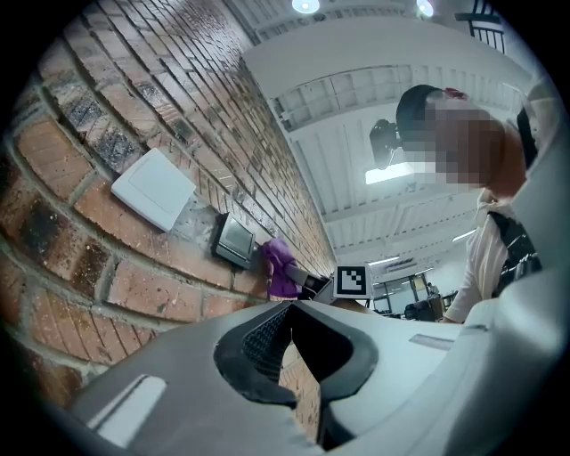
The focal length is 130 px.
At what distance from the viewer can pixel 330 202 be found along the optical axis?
2002mm

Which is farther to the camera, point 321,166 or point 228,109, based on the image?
point 321,166

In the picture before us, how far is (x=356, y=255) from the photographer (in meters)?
3.08

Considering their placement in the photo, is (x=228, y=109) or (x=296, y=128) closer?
(x=228, y=109)

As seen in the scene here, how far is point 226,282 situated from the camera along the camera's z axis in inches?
8.50

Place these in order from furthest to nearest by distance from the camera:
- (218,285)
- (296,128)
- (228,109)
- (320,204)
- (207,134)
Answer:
(320,204)
(296,128)
(228,109)
(207,134)
(218,285)

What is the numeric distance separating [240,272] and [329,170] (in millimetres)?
1669

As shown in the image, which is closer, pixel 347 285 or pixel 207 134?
pixel 347 285

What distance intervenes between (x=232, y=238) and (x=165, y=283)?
136mm

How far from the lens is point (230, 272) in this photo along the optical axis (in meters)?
0.23

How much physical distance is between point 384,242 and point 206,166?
3.48 metres

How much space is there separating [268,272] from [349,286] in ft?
0.67

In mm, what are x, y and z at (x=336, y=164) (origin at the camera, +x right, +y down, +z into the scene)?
(609, -780, 1494)

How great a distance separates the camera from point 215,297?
18.6 cm

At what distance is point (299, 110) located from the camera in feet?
3.60

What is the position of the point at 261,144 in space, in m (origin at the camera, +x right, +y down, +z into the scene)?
(-0.103, -0.348, 0.502)

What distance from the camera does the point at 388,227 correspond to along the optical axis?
2.40 metres

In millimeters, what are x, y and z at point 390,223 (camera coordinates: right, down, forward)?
(2097, -85, 2309)

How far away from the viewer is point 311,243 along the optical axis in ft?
2.87

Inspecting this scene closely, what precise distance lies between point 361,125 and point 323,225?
49.37 inches

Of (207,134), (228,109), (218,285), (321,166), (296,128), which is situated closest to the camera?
(218,285)

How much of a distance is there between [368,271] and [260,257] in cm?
24.2

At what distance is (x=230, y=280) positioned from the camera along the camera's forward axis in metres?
0.22
